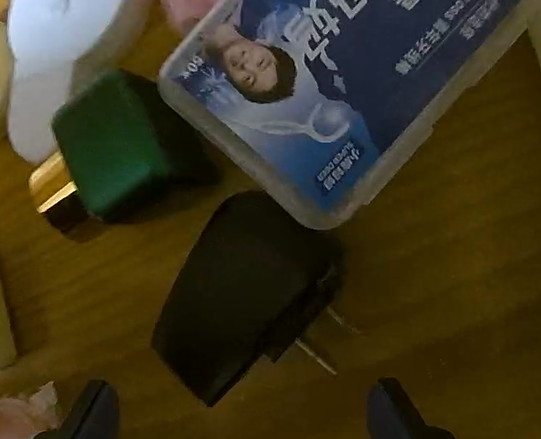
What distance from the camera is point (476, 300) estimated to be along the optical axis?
12.2cm

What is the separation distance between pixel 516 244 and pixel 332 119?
0.069 m

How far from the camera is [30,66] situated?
0.435ft

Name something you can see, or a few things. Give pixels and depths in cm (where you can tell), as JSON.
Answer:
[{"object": "black plug", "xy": [245, 294], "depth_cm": 11.4}, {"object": "clear floss box", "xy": [347, 47]}]

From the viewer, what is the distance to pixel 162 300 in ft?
0.476

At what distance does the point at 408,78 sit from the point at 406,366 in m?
0.084

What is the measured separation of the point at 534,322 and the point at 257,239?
0.088m

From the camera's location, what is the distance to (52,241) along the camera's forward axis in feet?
0.508

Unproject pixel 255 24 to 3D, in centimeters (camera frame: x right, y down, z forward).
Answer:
(-0.3, -4.6, 9.9)

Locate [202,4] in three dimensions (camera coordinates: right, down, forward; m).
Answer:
(-0.018, -0.060, 0.114)

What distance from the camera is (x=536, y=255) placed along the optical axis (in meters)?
0.117

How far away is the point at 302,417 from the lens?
5.35 inches

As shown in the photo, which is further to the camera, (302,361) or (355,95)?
(302,361)

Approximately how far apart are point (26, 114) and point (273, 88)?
9.2 cm

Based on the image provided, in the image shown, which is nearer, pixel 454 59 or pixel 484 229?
pixel 454 59

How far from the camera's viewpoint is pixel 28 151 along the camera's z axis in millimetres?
138

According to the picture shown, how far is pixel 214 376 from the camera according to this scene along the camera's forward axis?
0.386ft
